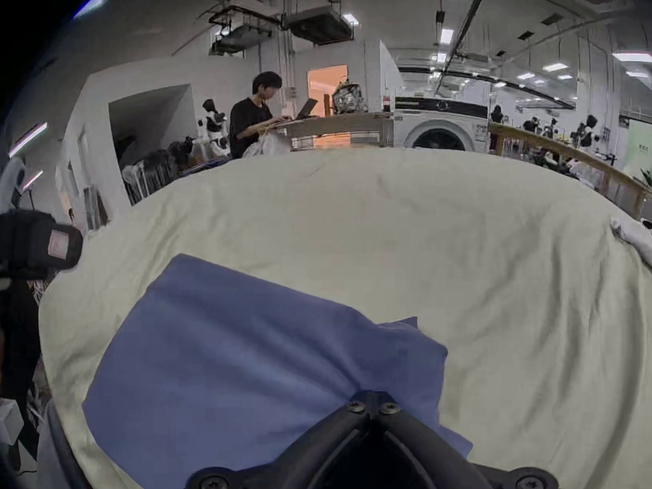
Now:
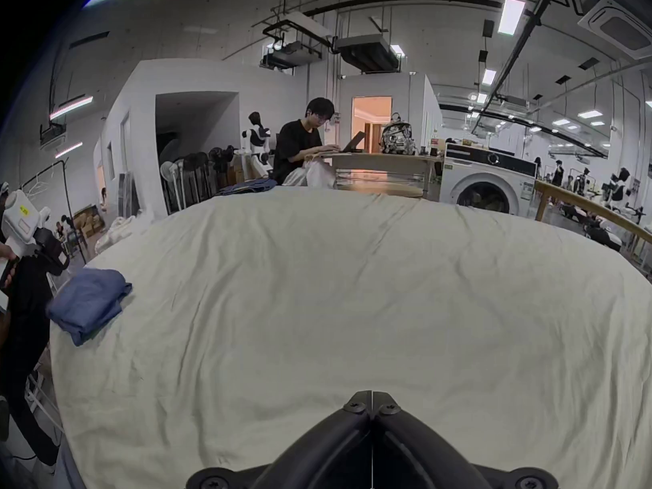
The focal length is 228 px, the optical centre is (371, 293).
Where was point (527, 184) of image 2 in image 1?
[480, 126]
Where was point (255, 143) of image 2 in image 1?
[212, 129]
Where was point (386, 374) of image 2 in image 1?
[287, 247]
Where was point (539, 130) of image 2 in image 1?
[504, 85]
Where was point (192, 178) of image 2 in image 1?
[154, 177]
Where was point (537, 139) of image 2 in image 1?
[503, 94]
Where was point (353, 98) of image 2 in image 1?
[308, 71]
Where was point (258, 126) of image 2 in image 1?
[212, 112]
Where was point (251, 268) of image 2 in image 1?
[197, 213]
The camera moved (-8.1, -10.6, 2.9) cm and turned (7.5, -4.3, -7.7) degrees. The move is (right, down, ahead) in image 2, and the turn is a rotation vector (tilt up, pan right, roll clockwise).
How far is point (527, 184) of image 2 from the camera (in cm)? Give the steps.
Same point in image 1: (480, 126)
Lens distortion: too large to triangulate
Depth ≈ 106.7 cm
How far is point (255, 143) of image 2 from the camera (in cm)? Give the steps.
Same point in image 1: (212, 129)
Lens distortion: too large to triangulate
Depth ≈ 285.9 cm
